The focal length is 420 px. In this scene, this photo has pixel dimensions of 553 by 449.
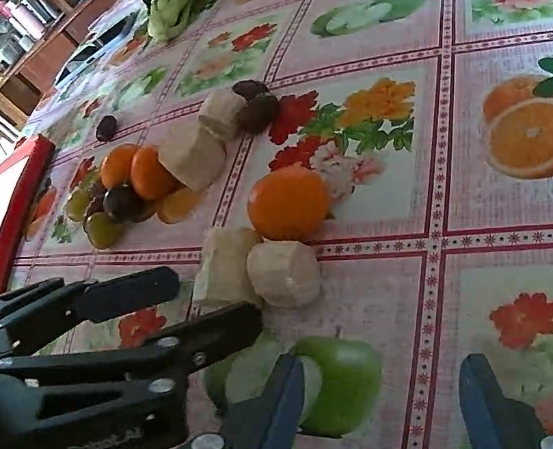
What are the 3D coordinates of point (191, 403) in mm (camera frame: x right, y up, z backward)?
(-44, -83, -186)

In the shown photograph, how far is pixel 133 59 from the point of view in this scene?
473mm

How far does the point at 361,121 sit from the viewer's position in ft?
0.70

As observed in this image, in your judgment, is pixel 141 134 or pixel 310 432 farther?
pixel 141 134

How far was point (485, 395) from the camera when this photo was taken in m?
0.09

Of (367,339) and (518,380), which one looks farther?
(367,339)

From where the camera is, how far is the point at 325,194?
0.18 m

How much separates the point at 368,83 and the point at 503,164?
100 millimetres

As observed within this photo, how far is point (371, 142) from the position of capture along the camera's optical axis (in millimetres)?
204

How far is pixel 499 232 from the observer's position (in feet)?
0.47

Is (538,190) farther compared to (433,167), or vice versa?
(433,167)

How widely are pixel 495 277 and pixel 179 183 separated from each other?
20.4 centimetres

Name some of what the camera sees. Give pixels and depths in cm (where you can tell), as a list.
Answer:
- chunks (282, 272): 16.3 cm
- red-rimmed tray (8, 200)

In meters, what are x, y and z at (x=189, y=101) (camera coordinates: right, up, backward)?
(-0.073, 0.098, -0.325)

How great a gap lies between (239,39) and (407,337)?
0.29 m

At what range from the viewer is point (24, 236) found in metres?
0.41

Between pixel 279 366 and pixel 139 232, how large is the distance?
19.2 centimetres

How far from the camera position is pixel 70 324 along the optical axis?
0.593 ft
